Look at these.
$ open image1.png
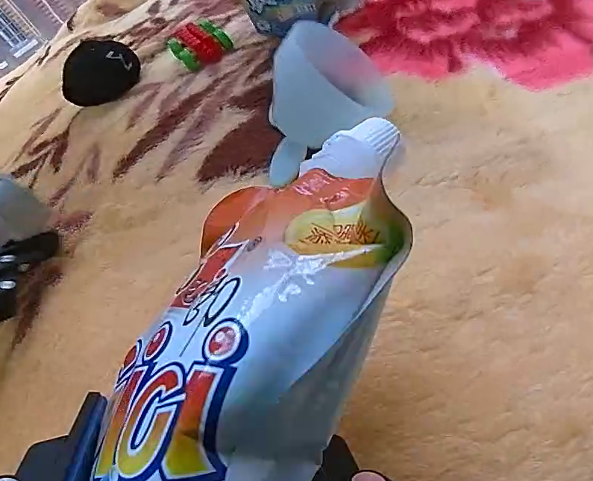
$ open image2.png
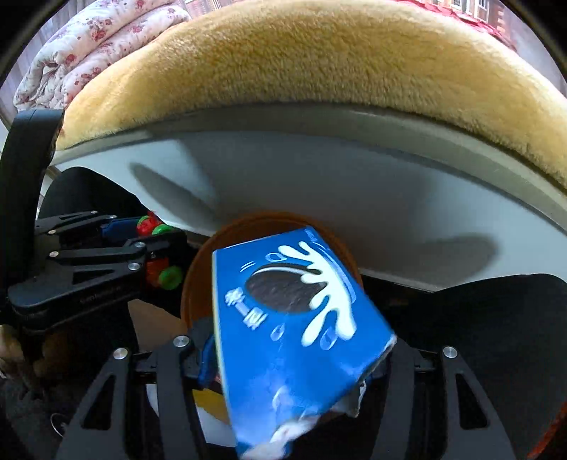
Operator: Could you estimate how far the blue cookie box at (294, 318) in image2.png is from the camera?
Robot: Maybe 0.069 m.
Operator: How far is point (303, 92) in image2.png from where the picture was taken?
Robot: Roughly 0.086 m.
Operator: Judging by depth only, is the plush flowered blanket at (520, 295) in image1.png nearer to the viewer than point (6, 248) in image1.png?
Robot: Yes.
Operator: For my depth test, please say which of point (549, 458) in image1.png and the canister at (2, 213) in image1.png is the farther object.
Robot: Looks like the canister at (2, 213) in image1.png.
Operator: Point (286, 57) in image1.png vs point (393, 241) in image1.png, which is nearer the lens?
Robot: That would be point (393, 241) in image1.png.
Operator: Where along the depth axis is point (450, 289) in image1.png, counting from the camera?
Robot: I'd say 0.154 m.
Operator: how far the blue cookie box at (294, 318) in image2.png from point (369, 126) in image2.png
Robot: Straight line: 0.106 m.
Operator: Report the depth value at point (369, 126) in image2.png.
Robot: Looks like 0.102 m.
